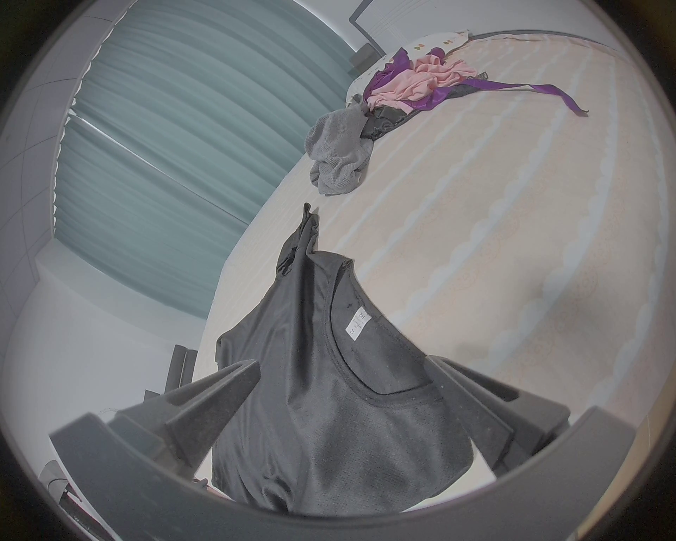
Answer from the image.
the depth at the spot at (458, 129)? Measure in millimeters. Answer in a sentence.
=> From the viewpoint of this photo, the spot at (458, 129) is 197 millimeters away.
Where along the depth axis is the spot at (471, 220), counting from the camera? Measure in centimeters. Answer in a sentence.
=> Seen from the camera, the spot at (471, 220) lies at a depth of 14.5 centimeters.
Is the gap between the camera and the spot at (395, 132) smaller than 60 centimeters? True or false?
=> true
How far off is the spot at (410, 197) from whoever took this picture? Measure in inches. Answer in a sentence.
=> The z-distance from the camera to the spot at (410, 197) is 8.5 inches.
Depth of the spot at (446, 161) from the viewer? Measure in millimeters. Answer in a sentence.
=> The estimated depth of the spot at (446, 161) from the camera is 194 millimeters.
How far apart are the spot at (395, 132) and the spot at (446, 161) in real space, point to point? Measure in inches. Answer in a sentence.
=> The spot at (395, 132) and the spot at (446, 161) sit about 8.0 inches from each other.
